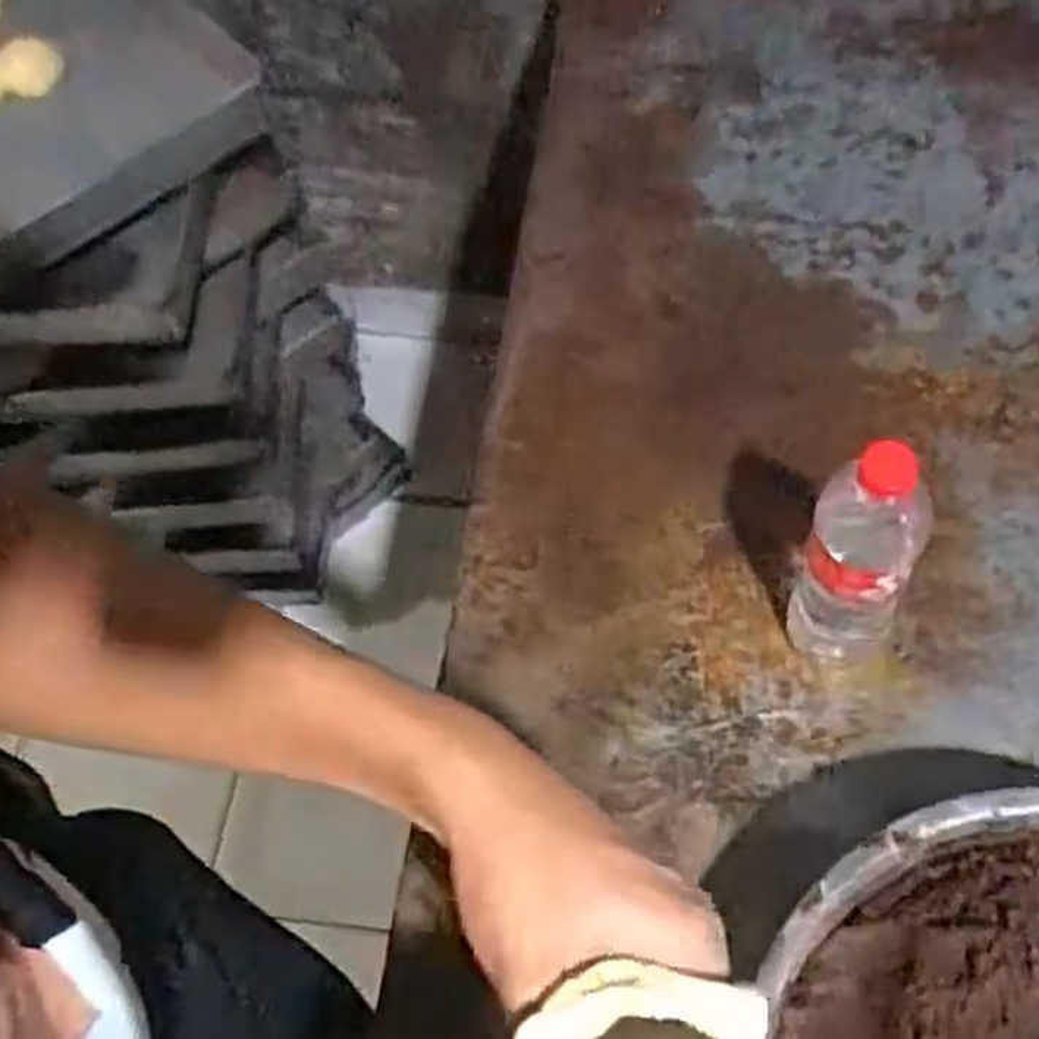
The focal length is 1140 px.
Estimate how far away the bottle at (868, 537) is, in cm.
70.3
